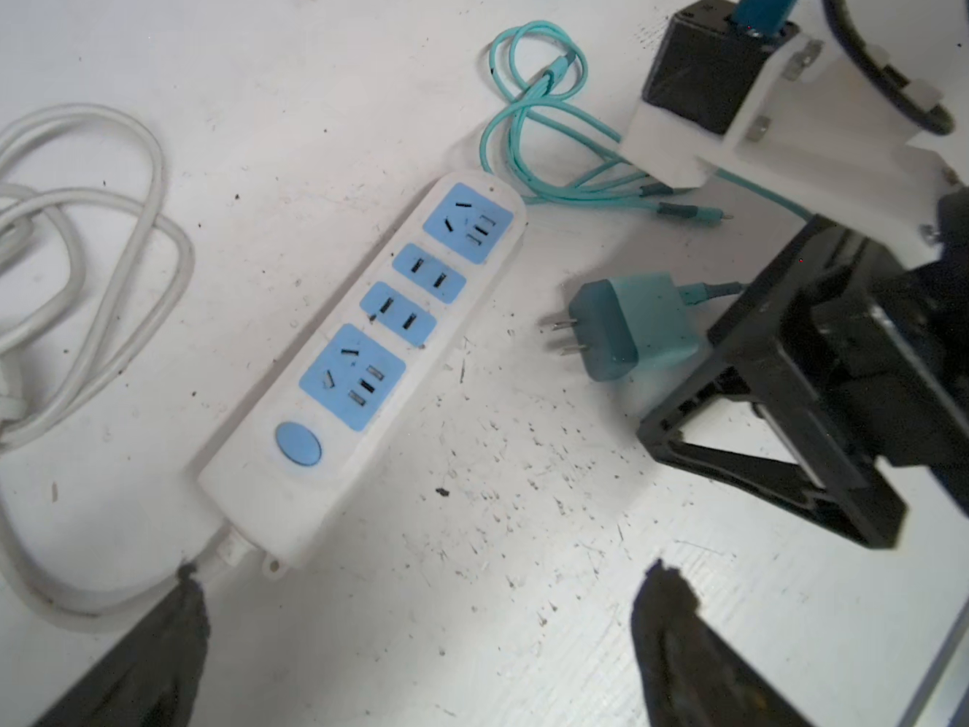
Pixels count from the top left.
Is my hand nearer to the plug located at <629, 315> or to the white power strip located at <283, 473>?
The white power strip.
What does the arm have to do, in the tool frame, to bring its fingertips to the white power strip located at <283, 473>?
Left: 4.9 cm, then down: 4.8 cm, then forward: 8.5 cm.
